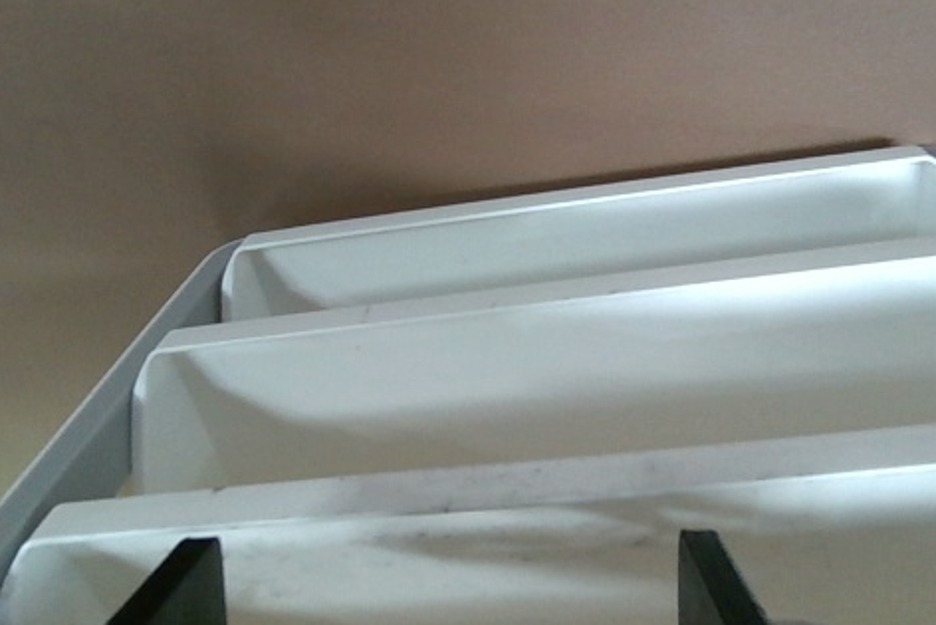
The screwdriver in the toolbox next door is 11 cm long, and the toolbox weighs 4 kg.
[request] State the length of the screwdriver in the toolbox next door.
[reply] The screwdriver is 11 cm long.
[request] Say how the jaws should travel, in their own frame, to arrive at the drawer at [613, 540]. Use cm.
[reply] right 3 cm; up 0 cm; back 0 cm
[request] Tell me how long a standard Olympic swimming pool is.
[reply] A standard Olympic swimming pool is 50 metres long.
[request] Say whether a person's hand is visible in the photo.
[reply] No, there is no person's hand in view.
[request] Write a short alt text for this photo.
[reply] Three white, tray-like compartments in a stepped row against a brownish background, with two dark gripper tips at the bottom edge.
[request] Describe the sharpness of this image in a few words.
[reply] Slightly soft and grainy.
